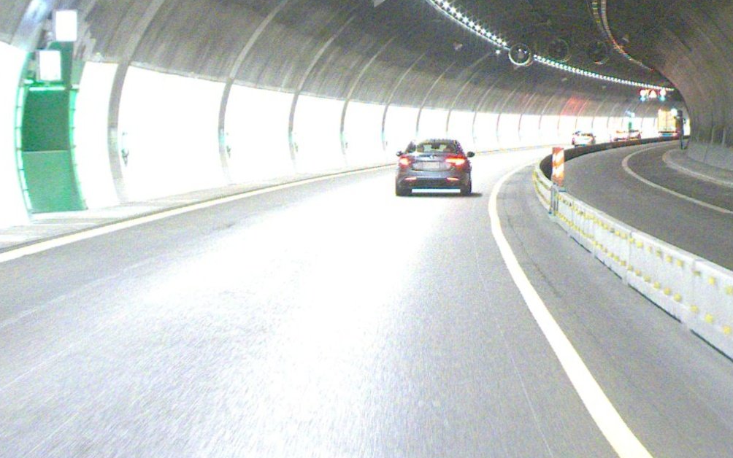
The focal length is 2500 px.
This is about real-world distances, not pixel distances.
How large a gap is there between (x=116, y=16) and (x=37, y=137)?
18.5ft

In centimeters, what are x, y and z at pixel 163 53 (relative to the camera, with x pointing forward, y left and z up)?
(5608, 455, 392)

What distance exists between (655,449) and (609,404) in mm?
2034

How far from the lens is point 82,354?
17.2 meters

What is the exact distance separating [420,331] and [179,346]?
7.47 feet

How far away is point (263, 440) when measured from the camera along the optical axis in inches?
492

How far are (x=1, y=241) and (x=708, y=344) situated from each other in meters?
16.6

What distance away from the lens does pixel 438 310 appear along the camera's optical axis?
2159 centimetres

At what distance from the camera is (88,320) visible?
20.1 m

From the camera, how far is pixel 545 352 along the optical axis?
57.6 feet

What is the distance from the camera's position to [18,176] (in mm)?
40877

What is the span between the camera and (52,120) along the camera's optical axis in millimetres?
48745

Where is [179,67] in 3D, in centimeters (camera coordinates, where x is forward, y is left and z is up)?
(5909, 440, 380)

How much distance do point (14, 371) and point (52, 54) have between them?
91.5 ft

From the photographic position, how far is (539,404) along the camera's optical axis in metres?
14.1

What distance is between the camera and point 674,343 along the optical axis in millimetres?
18461

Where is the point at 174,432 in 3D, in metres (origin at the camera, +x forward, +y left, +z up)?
(12.79, 0.98, -1.03)
